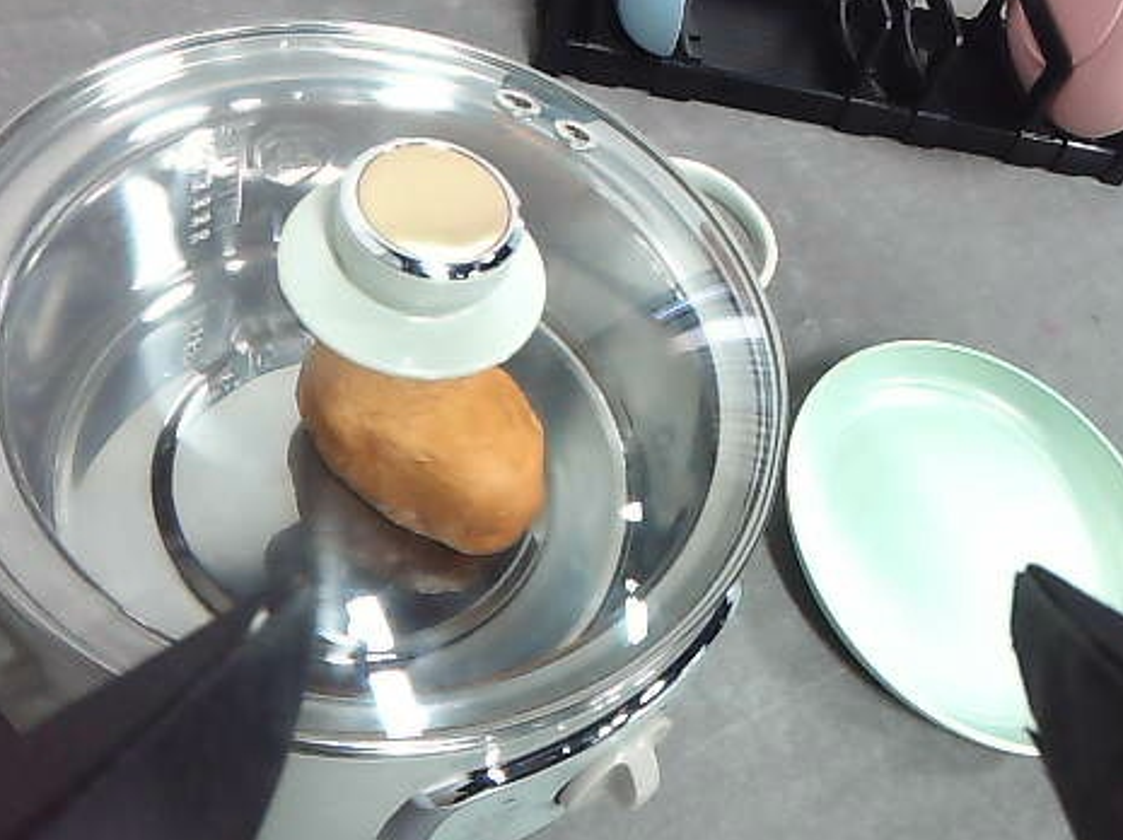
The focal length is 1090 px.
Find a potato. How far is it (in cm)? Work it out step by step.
Position in the image: (445, 457)
Opposite edges: (312, 439), (542, 470)
Span in the image = √((542 - 312)² + (470 - 439)²) = 232 px
Real span ≈ 7.7 cm
Depth = focal length · real span / span in the image = 1090 · 7.7 / 232 = 36.2 cm
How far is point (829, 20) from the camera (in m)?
0.72
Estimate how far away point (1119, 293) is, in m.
0.68
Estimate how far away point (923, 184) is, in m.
0.68
